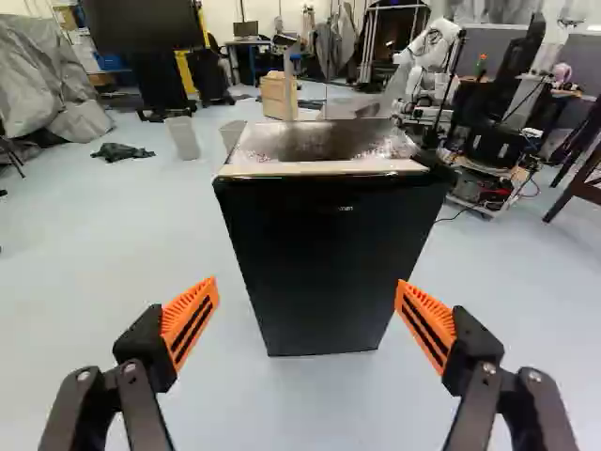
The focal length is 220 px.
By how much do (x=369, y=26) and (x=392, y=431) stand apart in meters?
6.153

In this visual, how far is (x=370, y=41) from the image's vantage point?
4.665 meters

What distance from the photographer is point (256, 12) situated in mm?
5995

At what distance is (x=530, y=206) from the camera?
179.4cm

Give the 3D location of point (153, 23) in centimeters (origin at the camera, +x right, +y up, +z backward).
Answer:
(-213.1, 287.0, -290.9)

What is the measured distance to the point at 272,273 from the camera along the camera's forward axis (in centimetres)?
59.6

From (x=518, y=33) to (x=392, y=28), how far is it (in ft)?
9.385

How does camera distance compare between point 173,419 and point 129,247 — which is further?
point 129,247

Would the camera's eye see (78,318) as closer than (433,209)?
No

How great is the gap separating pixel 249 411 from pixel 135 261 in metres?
1.130

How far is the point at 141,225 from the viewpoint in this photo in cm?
163.9

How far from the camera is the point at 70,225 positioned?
164.5 cm

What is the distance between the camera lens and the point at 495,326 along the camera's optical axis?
1.038 metres

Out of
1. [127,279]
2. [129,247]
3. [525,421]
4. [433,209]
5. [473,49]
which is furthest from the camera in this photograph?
[473,49]

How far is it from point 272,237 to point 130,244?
148.9cm

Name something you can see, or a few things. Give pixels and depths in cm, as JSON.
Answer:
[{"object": "floor", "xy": [113, 243], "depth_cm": 149.3}, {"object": "fridge", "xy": [323, 262], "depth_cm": 57.4}]

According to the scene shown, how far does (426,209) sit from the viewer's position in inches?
19.04

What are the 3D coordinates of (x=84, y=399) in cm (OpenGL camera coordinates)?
(-9.3, -6.8, -8.8)
